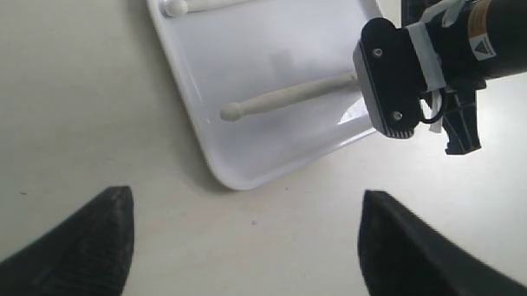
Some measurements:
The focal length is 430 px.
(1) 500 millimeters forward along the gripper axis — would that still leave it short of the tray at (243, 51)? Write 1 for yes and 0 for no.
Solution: 0
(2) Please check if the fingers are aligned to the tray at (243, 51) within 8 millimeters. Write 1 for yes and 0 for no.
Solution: 0
